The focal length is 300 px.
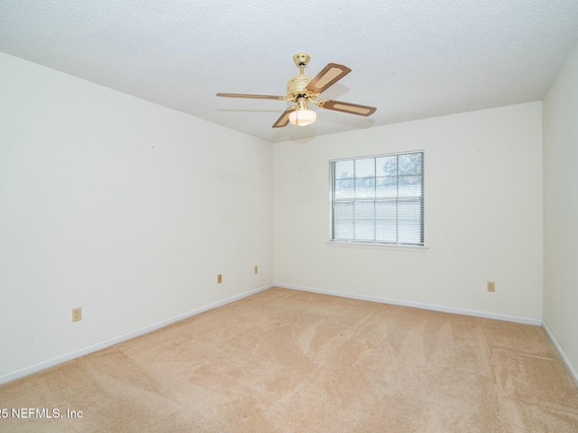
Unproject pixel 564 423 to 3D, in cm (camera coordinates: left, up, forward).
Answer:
(-162, -122, 174)

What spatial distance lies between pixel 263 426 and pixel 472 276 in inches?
119

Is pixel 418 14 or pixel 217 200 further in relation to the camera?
pixel 217 200

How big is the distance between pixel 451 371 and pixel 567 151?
1.99m

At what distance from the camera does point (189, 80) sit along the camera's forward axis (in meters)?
2.72

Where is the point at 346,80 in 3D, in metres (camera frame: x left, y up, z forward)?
(-0.52, 1.22, 2.69)

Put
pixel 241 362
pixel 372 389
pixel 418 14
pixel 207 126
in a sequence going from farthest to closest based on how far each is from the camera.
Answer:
1. pixel 207 126
2. pixel 241 362
3. pixel 372 389
4. pixel 418 14

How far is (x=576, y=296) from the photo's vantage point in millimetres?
2161

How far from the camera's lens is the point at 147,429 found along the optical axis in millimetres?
1761

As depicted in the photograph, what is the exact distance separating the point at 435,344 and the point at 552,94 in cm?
260

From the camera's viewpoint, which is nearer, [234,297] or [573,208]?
[573,208]

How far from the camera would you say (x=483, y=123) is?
3489 mm

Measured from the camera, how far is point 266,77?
103 inches

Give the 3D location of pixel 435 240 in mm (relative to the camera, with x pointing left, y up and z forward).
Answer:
(-1868, -309, 3798)

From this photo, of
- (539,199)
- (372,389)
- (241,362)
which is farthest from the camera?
(539,199)

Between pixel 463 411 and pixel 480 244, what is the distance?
2221mm

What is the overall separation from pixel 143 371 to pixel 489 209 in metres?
3.88

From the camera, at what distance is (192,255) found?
376 centimetres

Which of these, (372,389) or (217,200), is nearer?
(372,389)

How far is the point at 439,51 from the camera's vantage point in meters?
2.20

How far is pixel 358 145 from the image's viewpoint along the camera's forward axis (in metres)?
4.34

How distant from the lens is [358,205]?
4.42m

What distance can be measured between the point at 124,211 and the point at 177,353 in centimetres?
147
